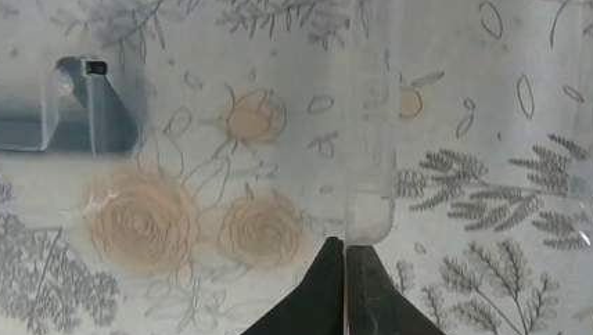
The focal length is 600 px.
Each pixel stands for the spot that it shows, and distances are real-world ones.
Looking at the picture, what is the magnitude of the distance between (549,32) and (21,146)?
0.169 metres

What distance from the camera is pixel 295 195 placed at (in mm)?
194

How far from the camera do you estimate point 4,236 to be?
0.218 metres

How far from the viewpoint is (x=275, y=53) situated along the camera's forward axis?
0.180 m

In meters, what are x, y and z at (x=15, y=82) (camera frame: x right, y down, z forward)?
(-0.088, -0.027, 0.198)

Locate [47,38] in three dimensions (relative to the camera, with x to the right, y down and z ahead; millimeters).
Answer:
(-75, -39, 191)

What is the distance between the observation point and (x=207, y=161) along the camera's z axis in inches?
7.68

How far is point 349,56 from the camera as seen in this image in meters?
0.176

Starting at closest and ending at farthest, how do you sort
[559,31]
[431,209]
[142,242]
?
[559,31] < [431,209] < [142,242]

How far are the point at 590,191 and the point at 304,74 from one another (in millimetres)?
95

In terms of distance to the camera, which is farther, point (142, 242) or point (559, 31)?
point (142, 242)

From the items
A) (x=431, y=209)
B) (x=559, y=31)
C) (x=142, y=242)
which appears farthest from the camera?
(x=142, y=242)

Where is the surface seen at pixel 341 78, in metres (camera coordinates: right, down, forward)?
(0.014, -0.026, 0.178)

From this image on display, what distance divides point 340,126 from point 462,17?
48mm

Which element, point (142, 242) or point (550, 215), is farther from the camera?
point (142, 242)

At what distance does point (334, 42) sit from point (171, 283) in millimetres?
102

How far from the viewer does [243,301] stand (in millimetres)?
211

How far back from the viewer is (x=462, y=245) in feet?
0.622

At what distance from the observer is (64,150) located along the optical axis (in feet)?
0.666

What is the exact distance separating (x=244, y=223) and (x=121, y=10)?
0.248 feet

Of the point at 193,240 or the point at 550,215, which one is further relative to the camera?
the point at 193,240

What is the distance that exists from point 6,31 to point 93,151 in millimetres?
44

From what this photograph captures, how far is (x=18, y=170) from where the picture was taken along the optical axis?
8.21 inches
